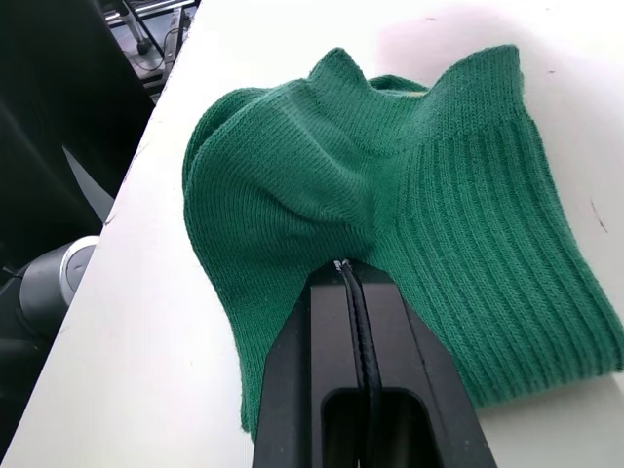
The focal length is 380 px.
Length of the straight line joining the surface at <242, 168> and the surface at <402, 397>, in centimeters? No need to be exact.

6

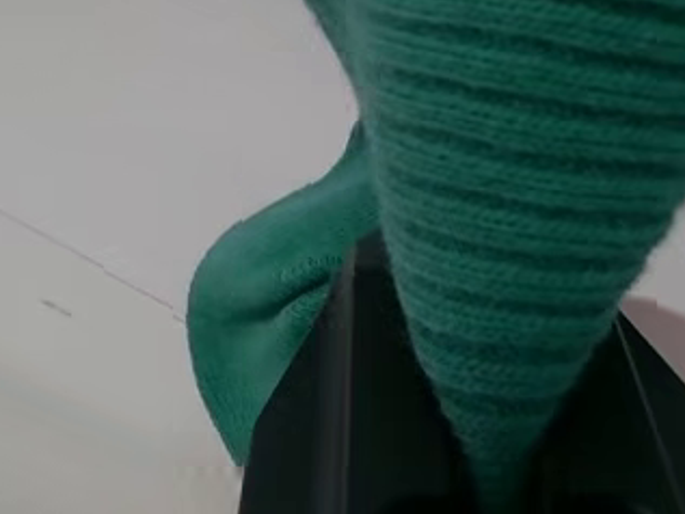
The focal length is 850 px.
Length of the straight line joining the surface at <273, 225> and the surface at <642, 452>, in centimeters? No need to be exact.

6

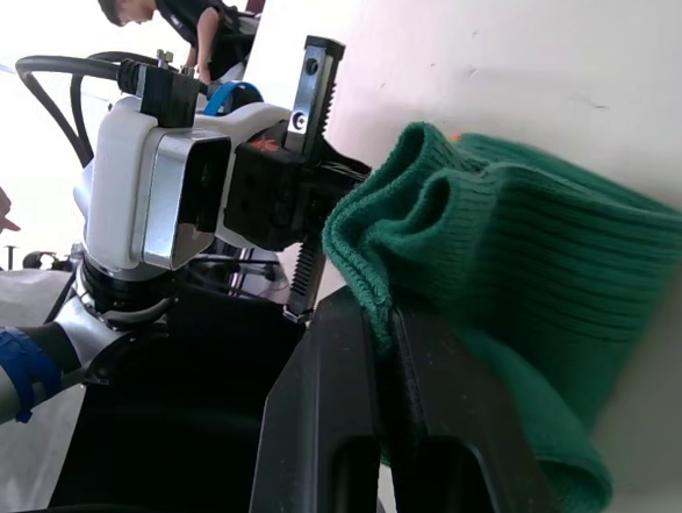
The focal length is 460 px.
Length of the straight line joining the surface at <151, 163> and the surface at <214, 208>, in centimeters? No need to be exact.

4

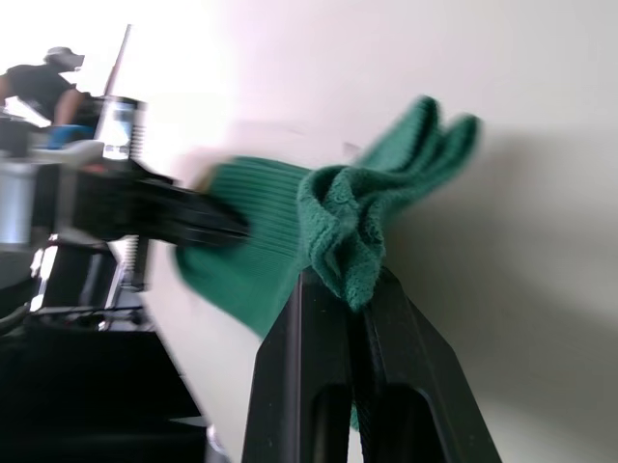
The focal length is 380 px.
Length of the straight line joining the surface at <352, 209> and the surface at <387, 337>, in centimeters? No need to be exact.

3

